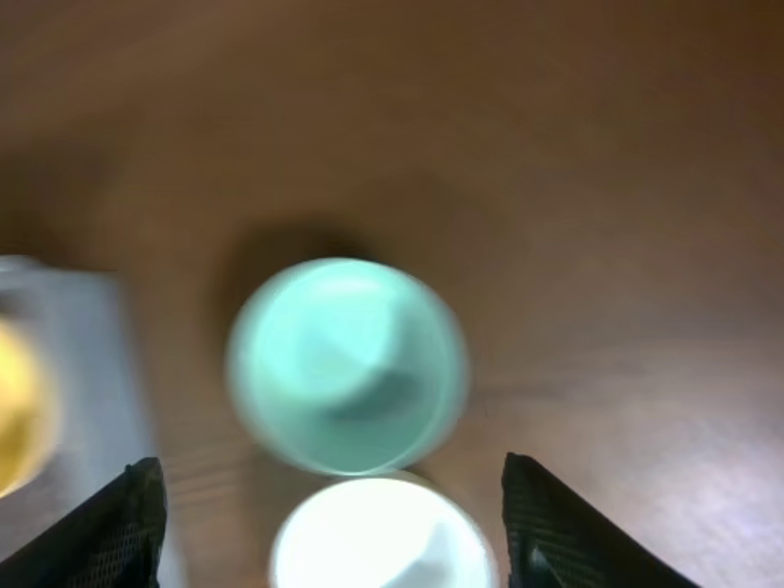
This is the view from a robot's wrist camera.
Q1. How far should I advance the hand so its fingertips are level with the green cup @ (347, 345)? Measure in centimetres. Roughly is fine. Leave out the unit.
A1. 22

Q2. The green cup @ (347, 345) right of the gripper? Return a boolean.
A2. true

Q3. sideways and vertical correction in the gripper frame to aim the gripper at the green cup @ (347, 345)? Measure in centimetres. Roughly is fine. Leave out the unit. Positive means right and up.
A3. [1, -10]

